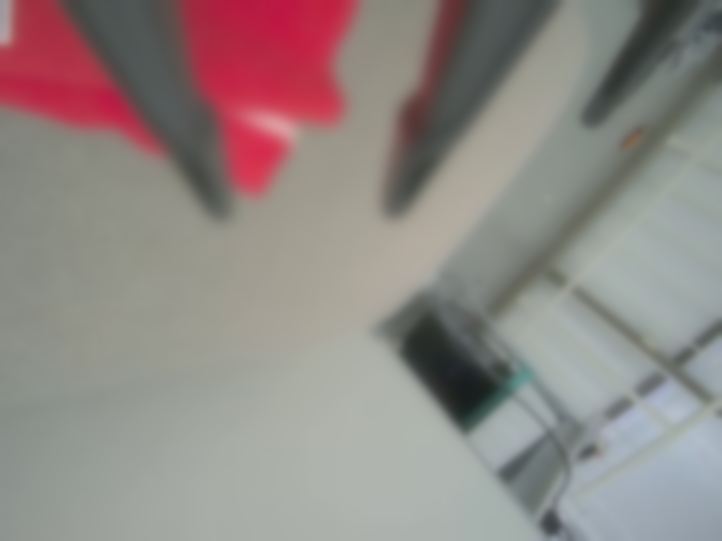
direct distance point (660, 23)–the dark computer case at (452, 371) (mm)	1357
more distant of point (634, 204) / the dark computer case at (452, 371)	point (634, 204)
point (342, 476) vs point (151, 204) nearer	point (151, 204)
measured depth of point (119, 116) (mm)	149
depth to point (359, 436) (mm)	732
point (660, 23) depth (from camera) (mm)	157
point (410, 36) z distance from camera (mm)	238
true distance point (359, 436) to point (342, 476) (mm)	98
